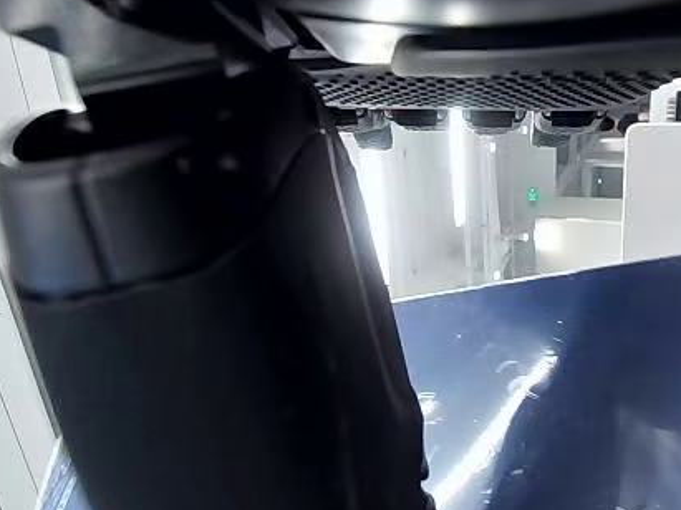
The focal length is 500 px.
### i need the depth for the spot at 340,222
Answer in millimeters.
Approx. 68mm.

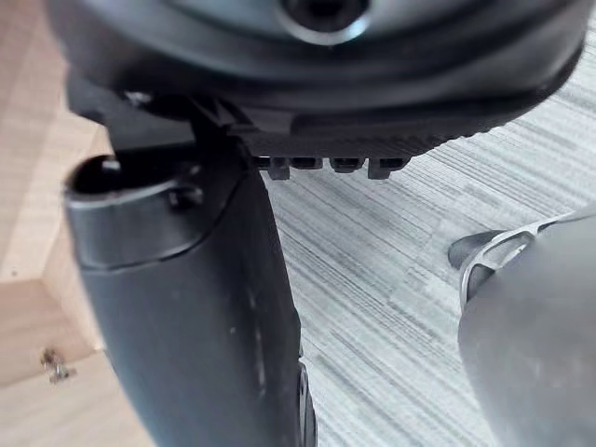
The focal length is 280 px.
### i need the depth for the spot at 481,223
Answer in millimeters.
Approx. 512mm.

